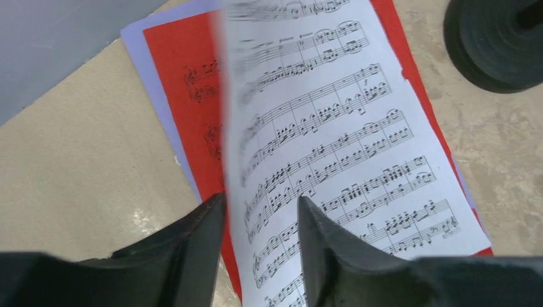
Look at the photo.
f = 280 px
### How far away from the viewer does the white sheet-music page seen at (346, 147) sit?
23.4 centimeters

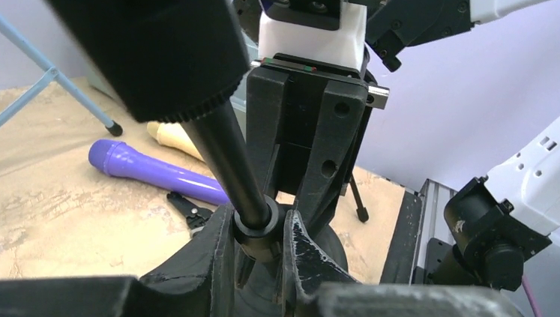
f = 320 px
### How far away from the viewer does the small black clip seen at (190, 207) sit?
42.1 centimeters

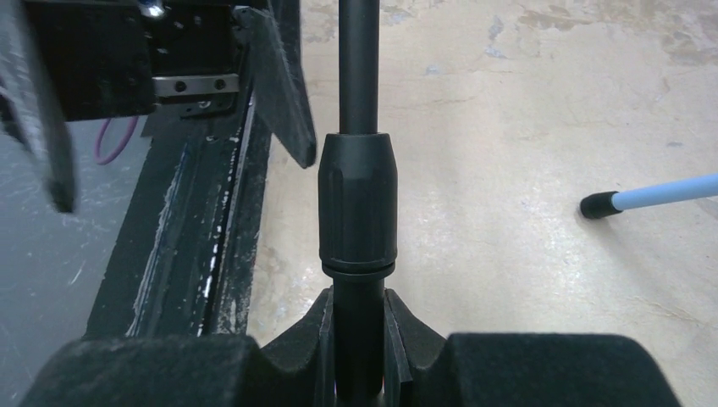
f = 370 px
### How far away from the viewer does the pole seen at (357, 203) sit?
10.3 centimeters

